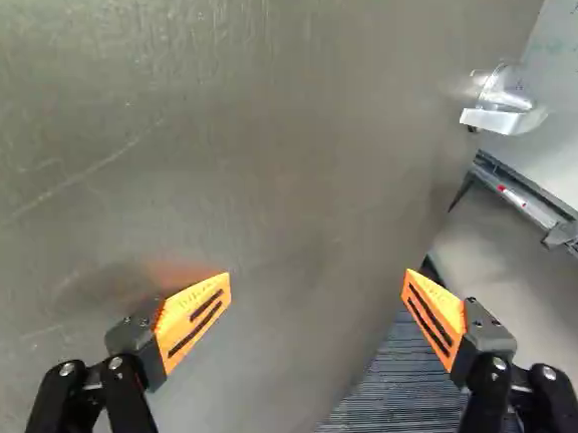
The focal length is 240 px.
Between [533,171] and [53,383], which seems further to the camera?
[533,171]

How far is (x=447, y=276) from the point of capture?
1.223 metres

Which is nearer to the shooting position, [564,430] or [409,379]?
[564,430]

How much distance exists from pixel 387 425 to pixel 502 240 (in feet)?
2.883

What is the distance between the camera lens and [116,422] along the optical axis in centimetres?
8.5

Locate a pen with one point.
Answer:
(512, 197)

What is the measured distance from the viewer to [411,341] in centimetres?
101.3

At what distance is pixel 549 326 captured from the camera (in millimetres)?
726

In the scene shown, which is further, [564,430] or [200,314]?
[200,314]

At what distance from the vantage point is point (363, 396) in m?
0.854

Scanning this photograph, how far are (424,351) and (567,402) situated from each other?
1.149m

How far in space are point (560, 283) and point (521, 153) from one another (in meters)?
0.460

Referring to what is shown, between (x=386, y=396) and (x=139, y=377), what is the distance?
1.058m

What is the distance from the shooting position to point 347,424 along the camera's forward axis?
78.9 cm

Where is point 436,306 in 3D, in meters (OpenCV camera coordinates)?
(0.084, 0.051, 0.128)

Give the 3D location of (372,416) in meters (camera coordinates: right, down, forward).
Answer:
(0.298, 0.715, 0.803)

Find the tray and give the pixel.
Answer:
(548,209)

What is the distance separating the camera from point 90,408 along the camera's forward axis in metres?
0.105

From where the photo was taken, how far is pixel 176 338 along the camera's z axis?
130 mm
